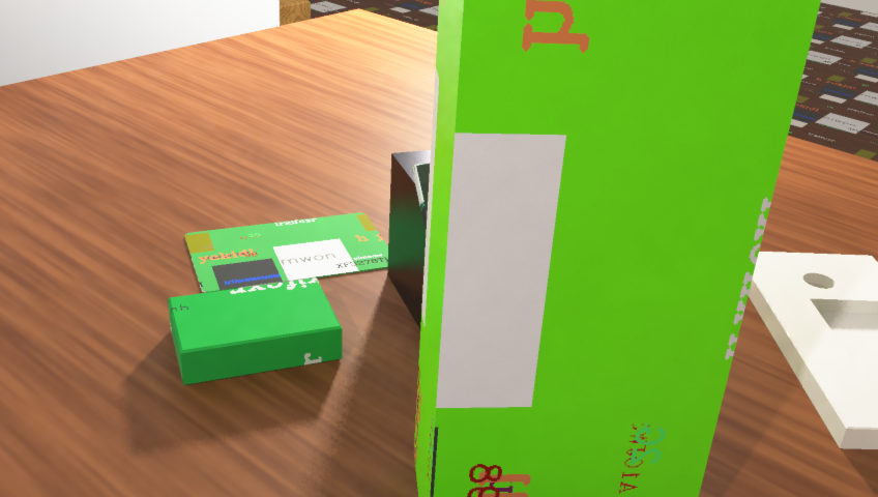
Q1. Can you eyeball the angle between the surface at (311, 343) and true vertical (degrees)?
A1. 0°

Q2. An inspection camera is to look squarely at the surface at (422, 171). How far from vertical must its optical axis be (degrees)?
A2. 44°

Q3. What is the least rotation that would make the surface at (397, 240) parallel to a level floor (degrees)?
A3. 90°

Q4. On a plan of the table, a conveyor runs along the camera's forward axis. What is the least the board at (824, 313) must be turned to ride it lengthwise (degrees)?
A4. 3°

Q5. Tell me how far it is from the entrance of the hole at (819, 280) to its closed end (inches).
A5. 0.2 inches

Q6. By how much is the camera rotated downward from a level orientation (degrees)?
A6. 28°

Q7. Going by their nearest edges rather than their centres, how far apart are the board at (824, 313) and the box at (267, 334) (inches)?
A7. 6.8 inches

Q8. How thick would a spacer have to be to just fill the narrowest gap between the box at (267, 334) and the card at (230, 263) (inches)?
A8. 0.9 inches

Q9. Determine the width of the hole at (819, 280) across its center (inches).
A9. 0.5 inches

